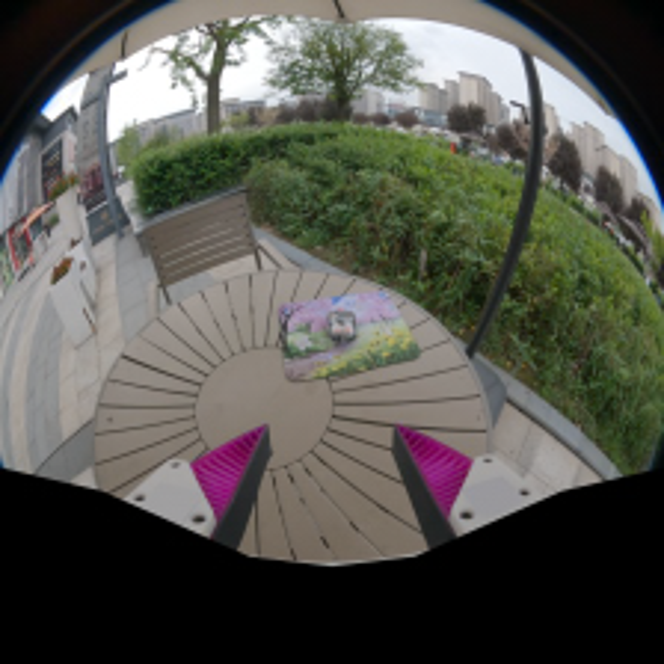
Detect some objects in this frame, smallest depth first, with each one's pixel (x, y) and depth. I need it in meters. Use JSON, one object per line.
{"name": "colorful floral mouse pad", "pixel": [354, 333], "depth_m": 0.532}
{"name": "brown slatted chair", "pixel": [217, 229], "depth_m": 1.007}

